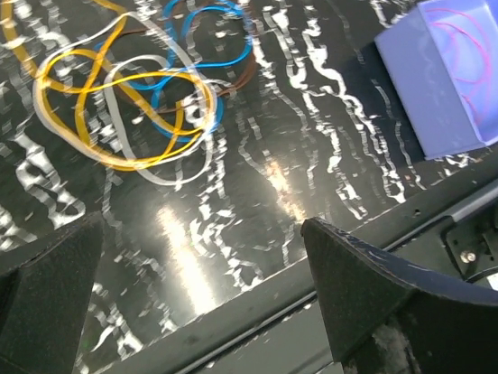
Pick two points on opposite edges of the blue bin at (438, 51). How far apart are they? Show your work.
Actual span ≈ 17.0 cm
Edge pixels: (433, 0), (475, 148)
Apparent span = √((475 − 433)² + (148 − 0)²) = 154 px
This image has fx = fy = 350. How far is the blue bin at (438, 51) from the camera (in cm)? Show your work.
Depth = focal length × actual span ÷ apparent span = 350 × 17.0 ÷ 154 = 38.6 cm
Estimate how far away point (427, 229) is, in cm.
41.4
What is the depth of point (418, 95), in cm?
40.8
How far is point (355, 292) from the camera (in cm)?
10.2
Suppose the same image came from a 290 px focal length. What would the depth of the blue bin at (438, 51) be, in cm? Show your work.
Depth = focal length × actual span ÷ apparent span = 290 × 17.0 ÷ 154 = 32.0 cm
